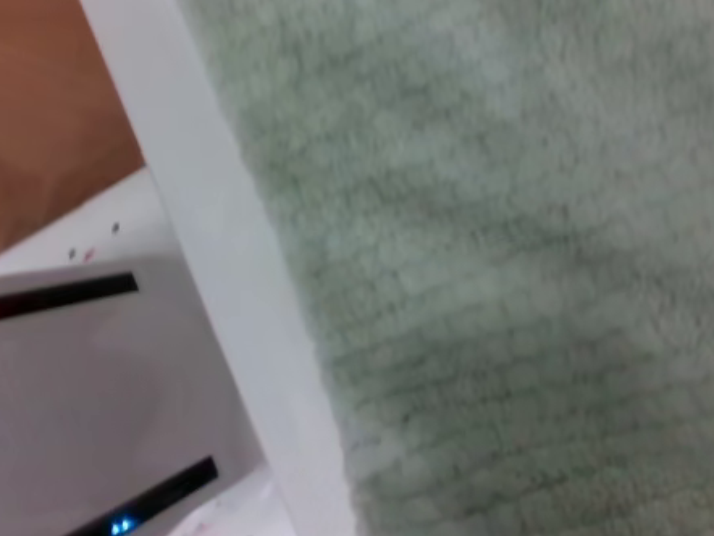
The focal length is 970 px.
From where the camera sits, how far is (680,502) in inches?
9.79

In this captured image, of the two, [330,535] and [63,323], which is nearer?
[330,535]

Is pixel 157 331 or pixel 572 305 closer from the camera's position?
pixel 572 305

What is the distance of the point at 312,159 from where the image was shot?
0.896ft

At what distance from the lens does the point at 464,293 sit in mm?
262

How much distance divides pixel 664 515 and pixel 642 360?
0.127 feet

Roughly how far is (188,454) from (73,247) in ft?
0.883

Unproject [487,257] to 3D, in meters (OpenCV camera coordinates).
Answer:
(0.034, -0.003, 0.258)

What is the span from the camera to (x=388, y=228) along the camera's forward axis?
267 mm

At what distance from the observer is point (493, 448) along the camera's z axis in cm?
26.4

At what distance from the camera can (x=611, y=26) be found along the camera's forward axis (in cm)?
24.1

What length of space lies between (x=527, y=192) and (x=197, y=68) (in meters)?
0.107

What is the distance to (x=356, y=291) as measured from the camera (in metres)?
0.273

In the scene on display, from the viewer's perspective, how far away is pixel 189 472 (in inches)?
24.46

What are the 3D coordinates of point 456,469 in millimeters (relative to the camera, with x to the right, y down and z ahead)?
(27, 54, 268)

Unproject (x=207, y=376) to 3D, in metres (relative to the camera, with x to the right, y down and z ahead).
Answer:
(-0.106, 0.078, 0.695)

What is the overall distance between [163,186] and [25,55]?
93.1 centimetres

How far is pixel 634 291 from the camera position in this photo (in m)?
0.247

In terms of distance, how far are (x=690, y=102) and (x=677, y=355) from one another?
6.2 centimetres

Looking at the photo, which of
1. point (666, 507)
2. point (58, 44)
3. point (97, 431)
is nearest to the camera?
point (666, 507)

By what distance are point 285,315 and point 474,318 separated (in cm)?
5.9

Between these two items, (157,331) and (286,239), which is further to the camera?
(157,331)

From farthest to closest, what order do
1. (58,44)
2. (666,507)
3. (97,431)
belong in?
(58,44), (97,431), (666,507)
